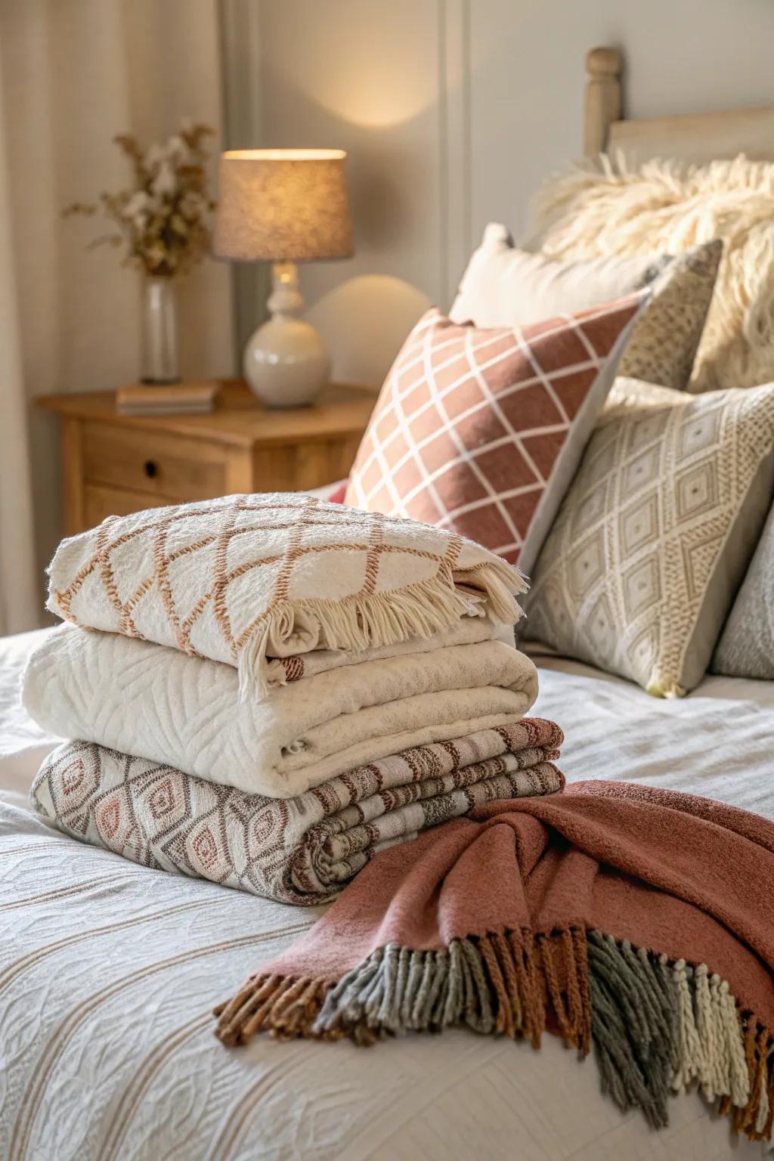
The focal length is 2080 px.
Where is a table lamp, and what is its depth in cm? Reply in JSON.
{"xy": [283, 237], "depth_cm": 372.1}
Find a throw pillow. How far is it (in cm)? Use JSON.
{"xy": [489, 422], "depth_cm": 267.9}
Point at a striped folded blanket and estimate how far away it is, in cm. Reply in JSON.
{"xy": [295, 825], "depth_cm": 191.7}
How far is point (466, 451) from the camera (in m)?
2.68
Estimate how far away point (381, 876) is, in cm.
193.2
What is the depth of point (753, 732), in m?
2.39
